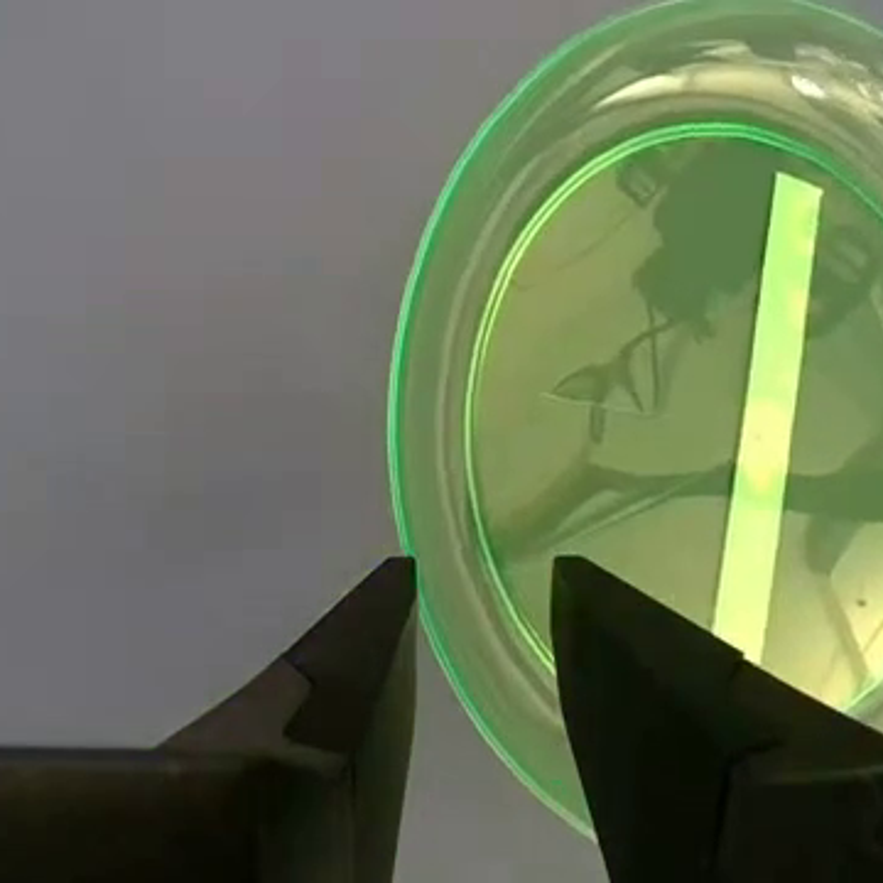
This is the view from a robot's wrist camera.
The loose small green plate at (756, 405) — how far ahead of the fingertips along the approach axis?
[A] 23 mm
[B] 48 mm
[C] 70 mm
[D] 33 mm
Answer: [B]
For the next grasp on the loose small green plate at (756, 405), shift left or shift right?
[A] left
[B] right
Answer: [B]
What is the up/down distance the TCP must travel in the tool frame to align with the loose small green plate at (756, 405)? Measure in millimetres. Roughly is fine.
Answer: Up: 12 mm.
